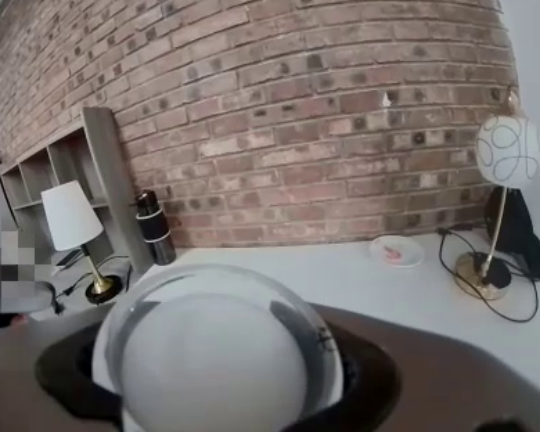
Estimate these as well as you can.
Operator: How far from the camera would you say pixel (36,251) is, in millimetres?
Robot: 727 millimetres or so.
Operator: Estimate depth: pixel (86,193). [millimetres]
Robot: Around 658 millimetres.
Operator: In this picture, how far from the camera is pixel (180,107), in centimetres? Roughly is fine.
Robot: Estimated at 54 centimetres.
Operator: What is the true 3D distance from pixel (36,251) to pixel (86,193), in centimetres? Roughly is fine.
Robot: About 64 centimetres, straight-line.
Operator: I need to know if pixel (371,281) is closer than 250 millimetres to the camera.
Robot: no
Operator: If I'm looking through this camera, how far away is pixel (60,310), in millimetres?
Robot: 427 millimetres, roughly.
